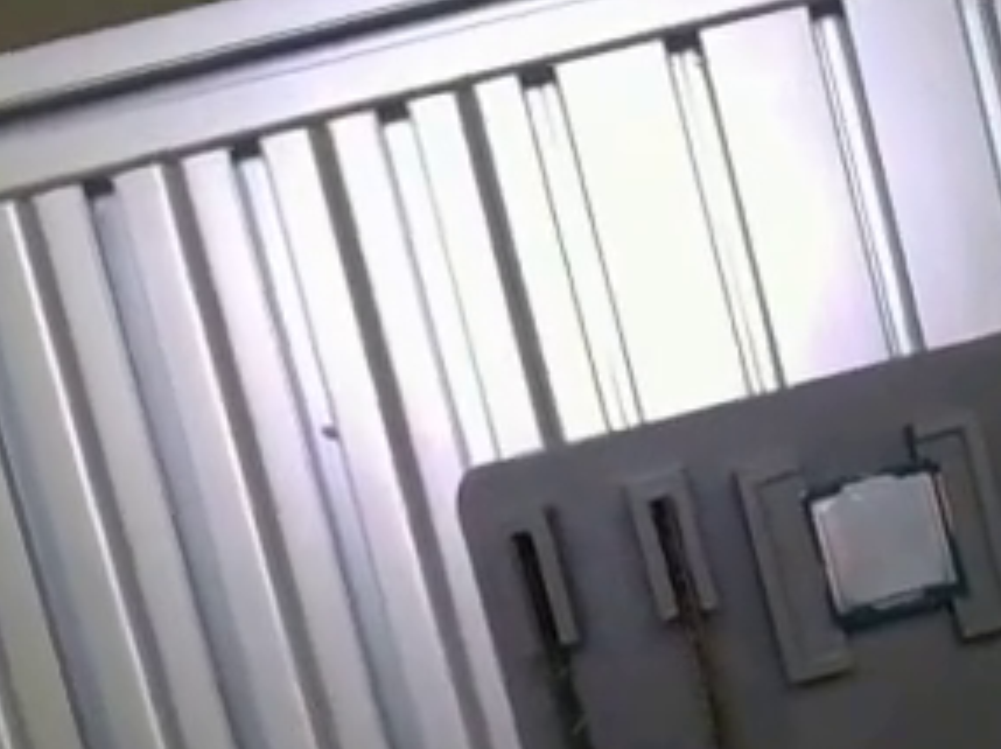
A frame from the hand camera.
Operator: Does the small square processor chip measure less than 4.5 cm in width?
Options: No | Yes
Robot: Yes
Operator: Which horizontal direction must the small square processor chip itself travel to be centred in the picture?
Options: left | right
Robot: left
